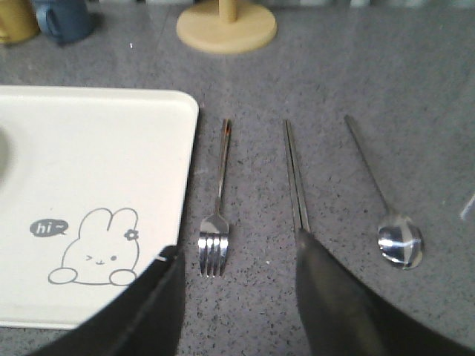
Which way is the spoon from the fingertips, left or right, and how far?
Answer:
Close to 13.4 cm to the right.
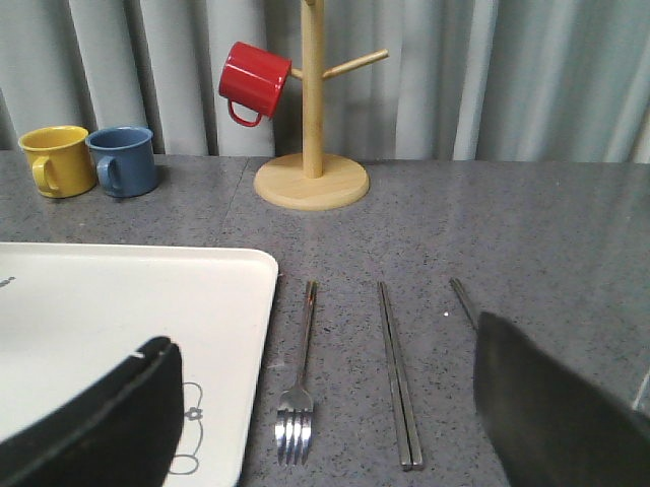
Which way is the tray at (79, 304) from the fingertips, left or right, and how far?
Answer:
Close to 21.4 cm to the left.
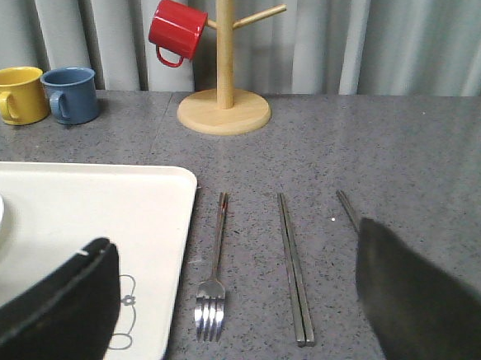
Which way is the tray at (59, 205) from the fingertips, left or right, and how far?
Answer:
Close to 19.4 cm to the left.
